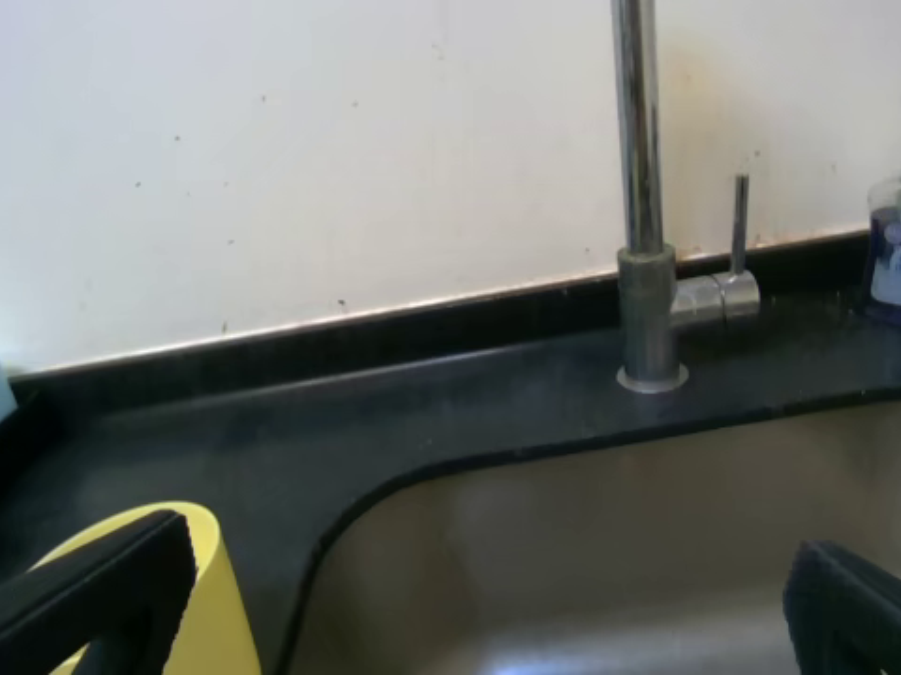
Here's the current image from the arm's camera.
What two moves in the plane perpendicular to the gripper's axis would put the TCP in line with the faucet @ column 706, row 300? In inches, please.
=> right 5.6, then down 3.8
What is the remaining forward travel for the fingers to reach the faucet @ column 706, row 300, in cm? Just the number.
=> 31.3
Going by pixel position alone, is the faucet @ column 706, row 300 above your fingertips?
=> yes
